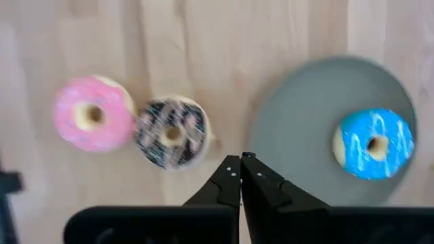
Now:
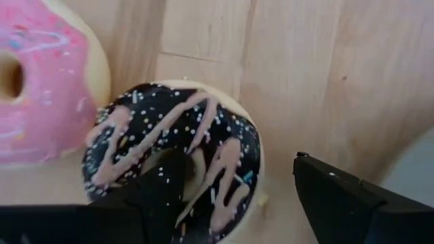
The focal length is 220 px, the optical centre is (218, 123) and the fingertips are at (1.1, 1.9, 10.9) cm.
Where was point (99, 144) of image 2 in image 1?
[139, 129]
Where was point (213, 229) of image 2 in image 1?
[192, 150]
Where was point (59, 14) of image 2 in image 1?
[109, 84]
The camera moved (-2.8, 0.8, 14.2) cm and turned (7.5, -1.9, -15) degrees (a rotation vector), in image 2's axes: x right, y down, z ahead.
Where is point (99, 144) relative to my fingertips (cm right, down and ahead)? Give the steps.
In image 1: (139, 129)
Lens distortion: small
With the camera's turn undone = (139, 129) rotated by (-7.5, 1.9, 15) degrees = (144, 138)
Shift in x = 144 - 99 = 45 px
Pixels from centre = 144 - 218 = -74 px
Depth = (focal length * move right - pixels from centre * move ahead) / shift = (220 * (-2.8) - (-74) * 14.2) / 45 = (-616 - (-1050.8)) / 45 = 434.8 / 45 = 9.7 cm
Right of the camera = (x - centre x) * depth / focal length = (99 - 218) * 9.7 / 220 = -5.2 cm
Down from the camera = (y - centre y) * depth / focal length = (144 - 123) * 9.7 / 220 = 0.9 cm
Offset = (right, down, depth) - fingertips = (-5.2, 0.9, 9.7) - (1.1, 1.9, 10.9) = (-6.3, -1.0, -1.2) cm
Between the fingers? no
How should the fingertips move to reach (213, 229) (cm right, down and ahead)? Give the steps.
In image 1: (192, 150)
Lens distortion: small
With the camera's turn undone = (192, 150) rotated by (-7.5, 1.9, 15) degrees = (189, 172)
Shift in y = 172 - 229 = -57 px
Pixels from centre = 172 - 123 = 49 px
Depth = (focal length * move down - pixels from centre * move ahead) / shift = (220 * 0.8 - 49 * 14.2) / (-57) = (176 - 695.8) / (-57) = -519.8 / (-57) = 9.1 cm
Right of the camera = (x - centre x) * depth / focal length = (213 - 218) * 9.1 / 220 = -0.2 cm
Down from the camera = (y - centre y) * depth / focal length = (229 - 123) * 9.1 / 220 = 4.4 cm
Offset = (right, down, depth) - fingertips = (-0.2, 4.4, 9.1) - (1.1, 1.9, 10.9) = (-1.3, 2.5, -1.8) cm
Between the fingers? maybe
